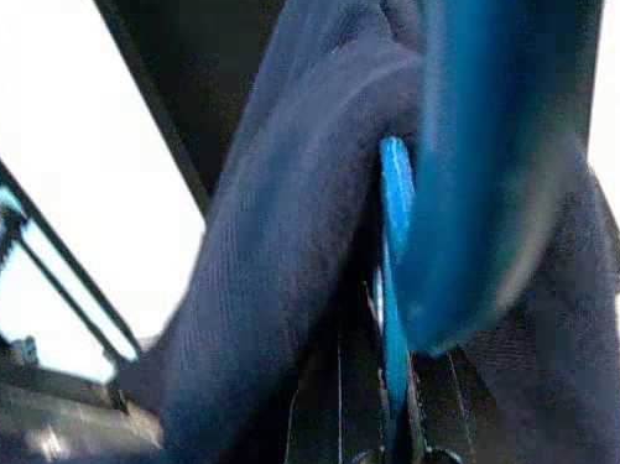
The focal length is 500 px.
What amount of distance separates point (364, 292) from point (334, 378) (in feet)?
0.049

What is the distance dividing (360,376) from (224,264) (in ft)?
0.105

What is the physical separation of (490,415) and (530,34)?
49mm

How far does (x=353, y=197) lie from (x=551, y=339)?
0.047m

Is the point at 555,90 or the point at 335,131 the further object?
the point at 335,131

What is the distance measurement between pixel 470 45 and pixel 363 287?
4.1 cm

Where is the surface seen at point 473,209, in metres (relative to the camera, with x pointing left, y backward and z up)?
(-0.020, -0.061, 0.003)

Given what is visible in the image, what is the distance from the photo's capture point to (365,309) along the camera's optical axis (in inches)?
3.11

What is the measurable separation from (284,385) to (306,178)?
33mm

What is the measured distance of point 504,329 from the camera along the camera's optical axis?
0.092m

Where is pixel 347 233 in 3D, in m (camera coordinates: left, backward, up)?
(-0.006, -0.078, 0.000)

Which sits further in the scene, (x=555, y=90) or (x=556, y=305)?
(x=556, y=305)

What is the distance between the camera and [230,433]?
89mm

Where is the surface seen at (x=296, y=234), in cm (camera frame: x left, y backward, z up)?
(0.2, -8.0, 0.0)

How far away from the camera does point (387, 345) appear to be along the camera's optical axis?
75 millimetres

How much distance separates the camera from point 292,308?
78mm

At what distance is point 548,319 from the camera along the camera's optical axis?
89 millimetres

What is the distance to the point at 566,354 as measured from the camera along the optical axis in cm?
9.0

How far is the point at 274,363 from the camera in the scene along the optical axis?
0.262 ft

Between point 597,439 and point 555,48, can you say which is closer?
point 555,48

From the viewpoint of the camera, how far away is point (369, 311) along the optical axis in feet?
0.258
